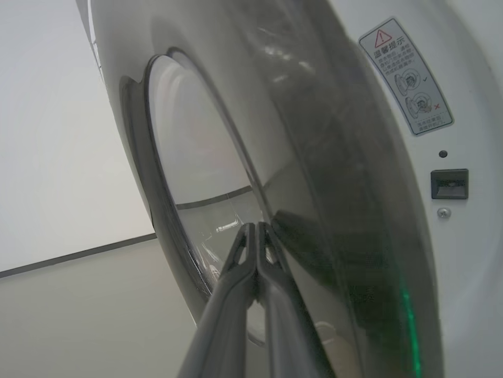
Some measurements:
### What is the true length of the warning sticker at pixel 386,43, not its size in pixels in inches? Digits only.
2.7

